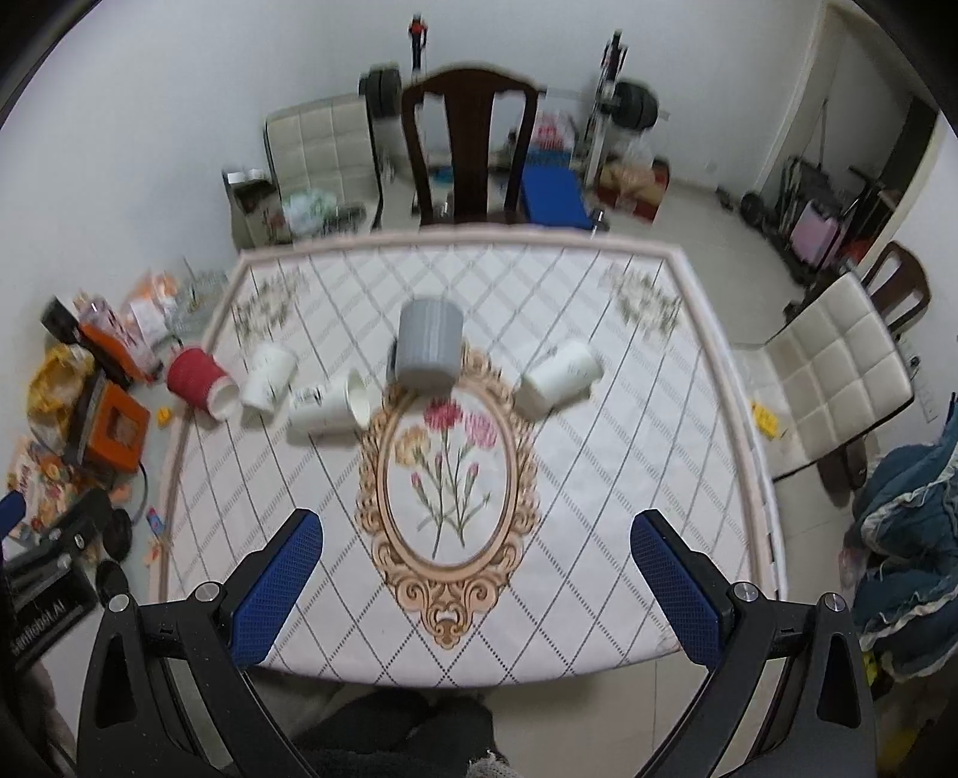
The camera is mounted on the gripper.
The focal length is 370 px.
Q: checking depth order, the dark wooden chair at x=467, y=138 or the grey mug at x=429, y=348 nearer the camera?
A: The grey mug
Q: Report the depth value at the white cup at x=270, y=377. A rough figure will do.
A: 0.44 meters
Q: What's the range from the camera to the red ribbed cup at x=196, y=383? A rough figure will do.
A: 0.42 meters
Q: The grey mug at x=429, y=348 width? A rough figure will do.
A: 0.08 meters
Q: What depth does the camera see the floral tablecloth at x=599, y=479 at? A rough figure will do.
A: 0.44 meters
